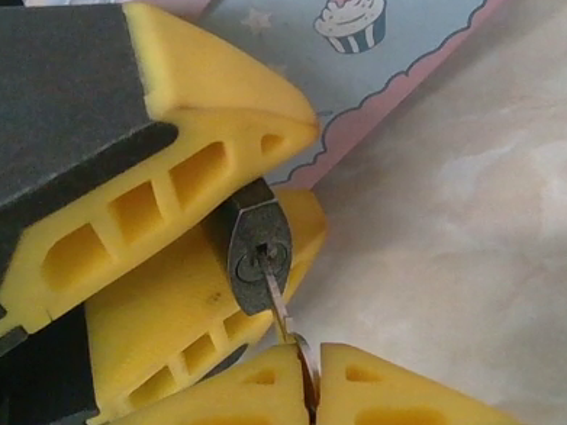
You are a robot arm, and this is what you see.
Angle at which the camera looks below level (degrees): 40 deg
